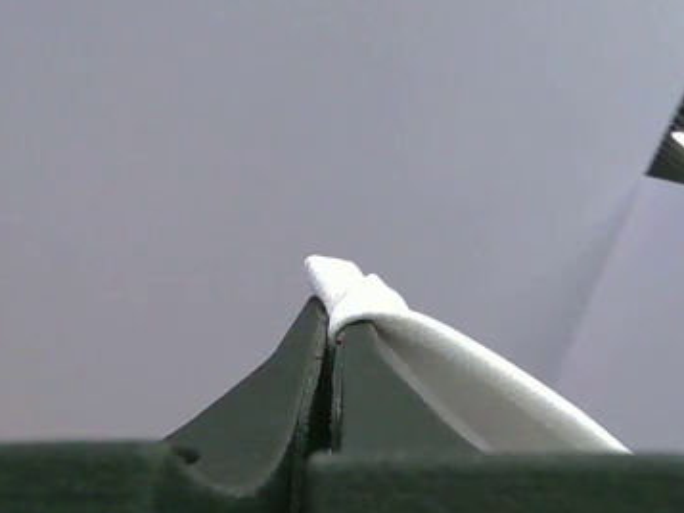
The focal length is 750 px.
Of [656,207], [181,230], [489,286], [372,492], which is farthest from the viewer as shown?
[656,207]

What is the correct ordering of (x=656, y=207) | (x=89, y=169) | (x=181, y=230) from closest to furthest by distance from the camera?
(x=89, y=169), (x=181, y=230), (x=656, y=207)

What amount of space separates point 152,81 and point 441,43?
0.33m

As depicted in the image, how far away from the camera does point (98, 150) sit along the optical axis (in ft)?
2.34

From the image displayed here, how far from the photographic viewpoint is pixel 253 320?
843mm

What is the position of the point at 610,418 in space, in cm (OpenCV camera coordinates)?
(37.7, 22.7, 105.0)

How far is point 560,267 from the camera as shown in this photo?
1.03m

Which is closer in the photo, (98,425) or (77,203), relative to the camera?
(77,203)

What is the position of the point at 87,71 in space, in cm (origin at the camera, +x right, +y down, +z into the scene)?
(-23.3, -17.0, 68.6)

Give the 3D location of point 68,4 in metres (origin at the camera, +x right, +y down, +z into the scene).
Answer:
(-0.243, -0.224, 0.662)

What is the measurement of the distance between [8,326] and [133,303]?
0.12 meters

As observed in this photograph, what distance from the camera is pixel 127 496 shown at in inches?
1.42

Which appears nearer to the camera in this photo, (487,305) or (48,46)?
(48,46)

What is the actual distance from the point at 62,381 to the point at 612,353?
28.93 inches

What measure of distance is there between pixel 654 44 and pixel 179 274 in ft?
2.28

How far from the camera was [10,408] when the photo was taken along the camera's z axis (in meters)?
0.75

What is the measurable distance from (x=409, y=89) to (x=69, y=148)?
0.37 metres

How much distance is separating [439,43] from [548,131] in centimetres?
20.7

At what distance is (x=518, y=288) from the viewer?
1.01 metres

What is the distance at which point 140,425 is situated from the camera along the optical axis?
0.82 metres

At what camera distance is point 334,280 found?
151 mm

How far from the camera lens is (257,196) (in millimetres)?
798
